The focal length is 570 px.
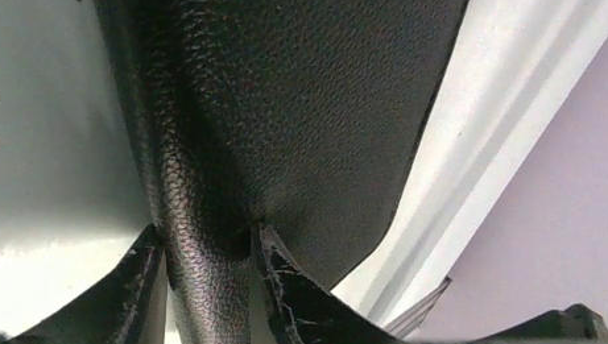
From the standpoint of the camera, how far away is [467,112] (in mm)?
355

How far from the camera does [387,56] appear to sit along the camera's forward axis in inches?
6.41

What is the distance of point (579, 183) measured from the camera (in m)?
0.711

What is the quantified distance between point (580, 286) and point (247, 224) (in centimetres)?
67.6

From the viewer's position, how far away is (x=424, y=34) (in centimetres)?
17.5

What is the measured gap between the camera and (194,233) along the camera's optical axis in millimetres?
133

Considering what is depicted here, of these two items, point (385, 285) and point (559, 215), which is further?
point (559, 215)

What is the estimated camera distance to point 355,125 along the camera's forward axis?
171 mm

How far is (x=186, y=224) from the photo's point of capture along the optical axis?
12.8 cm

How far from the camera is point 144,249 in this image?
0.375 feet

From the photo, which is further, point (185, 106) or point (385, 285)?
point (385, 285)

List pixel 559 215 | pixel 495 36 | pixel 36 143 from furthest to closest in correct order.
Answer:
pixel 559 215 > pixel 495 36 > pixel 36 143

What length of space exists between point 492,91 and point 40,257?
0.316 m

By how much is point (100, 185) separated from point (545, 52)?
38.6 centimetres

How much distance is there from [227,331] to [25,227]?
7.9 cm

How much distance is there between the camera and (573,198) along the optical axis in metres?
0.715

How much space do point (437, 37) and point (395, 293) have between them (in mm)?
373

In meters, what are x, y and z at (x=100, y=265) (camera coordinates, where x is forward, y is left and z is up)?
(0.140, 0.052, -0.024)

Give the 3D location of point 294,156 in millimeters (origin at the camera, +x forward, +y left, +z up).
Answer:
(151, 3, 4)

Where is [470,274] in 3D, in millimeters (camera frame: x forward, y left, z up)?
(783, -212, -134)

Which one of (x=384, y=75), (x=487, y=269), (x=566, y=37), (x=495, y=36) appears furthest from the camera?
(x=487, y=269)

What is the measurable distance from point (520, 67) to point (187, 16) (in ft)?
1.121

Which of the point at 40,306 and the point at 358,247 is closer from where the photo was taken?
the point at 40,306
